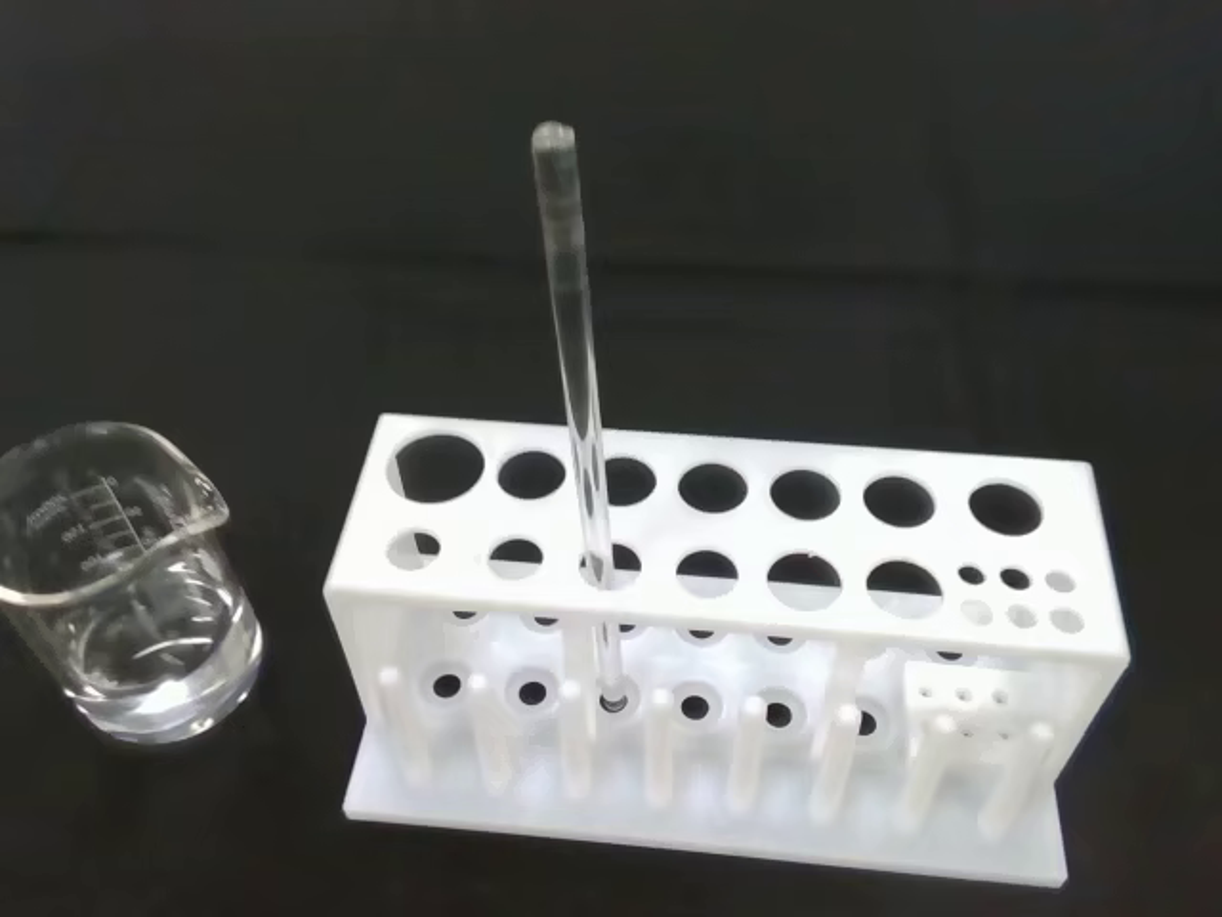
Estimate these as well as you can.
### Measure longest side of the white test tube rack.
Approx. 22.6 centimeters.

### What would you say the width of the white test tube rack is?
Approx. 13.1 centimeters.

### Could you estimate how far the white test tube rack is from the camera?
Approx. 33.1 centimeters.

